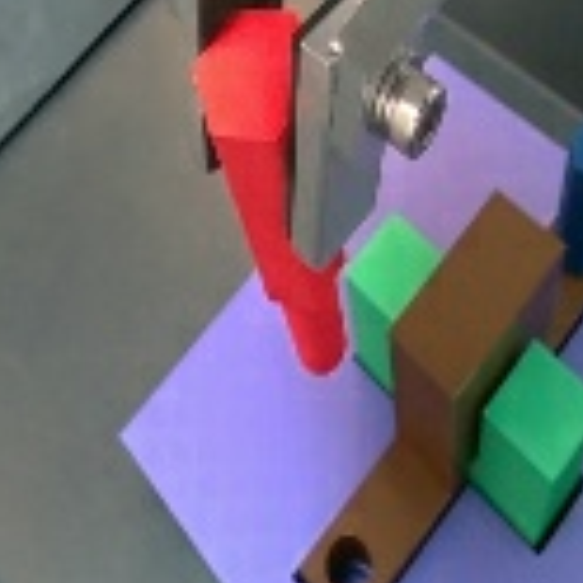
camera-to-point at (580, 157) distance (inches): 11.6
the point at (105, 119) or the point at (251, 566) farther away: point at (105, 119)
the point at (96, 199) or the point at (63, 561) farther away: point at (96, 199)
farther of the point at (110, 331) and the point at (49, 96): point at (49, 96)
